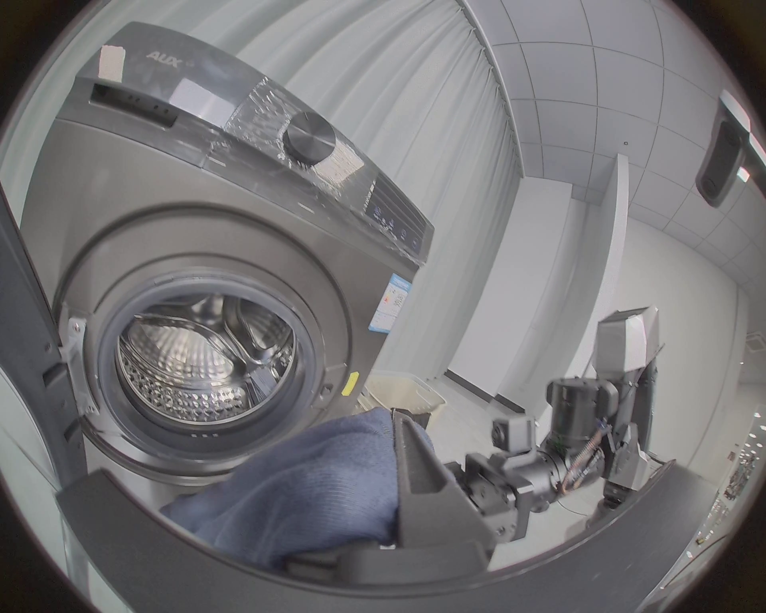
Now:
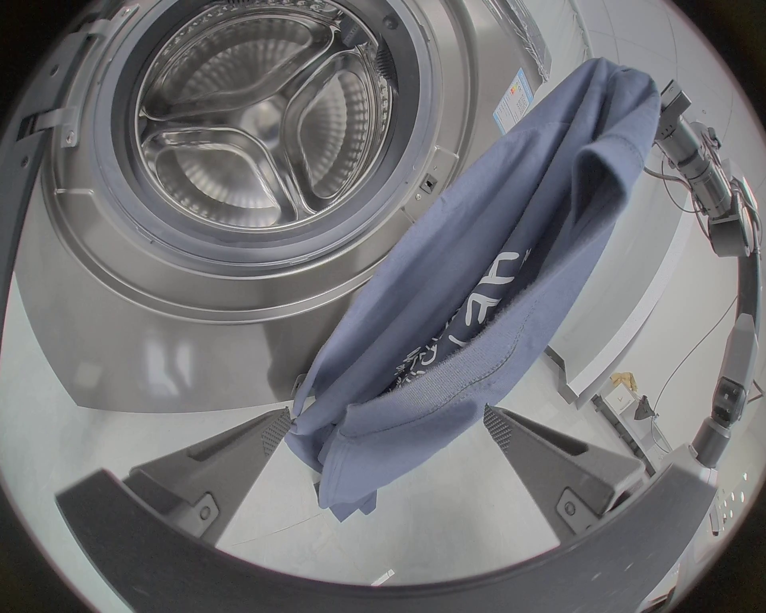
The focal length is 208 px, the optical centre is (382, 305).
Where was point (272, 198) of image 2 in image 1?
[226, 362]
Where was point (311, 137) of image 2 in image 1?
[248, 315]
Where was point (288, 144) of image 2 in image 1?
[231, 323]
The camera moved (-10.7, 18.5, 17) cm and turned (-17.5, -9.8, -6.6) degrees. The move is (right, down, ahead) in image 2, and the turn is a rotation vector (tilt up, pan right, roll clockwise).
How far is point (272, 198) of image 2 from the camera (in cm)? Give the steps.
Same point in image 1: (226, 362)
Lens distortion: too large to triangulate
Estimated depth ≈ 39.3 cm
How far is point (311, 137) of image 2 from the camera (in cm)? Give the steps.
Same point in image 1: (248, 315)
Lens distortion: too large to triangulate
Estimated depth ≈ 34.4 cm
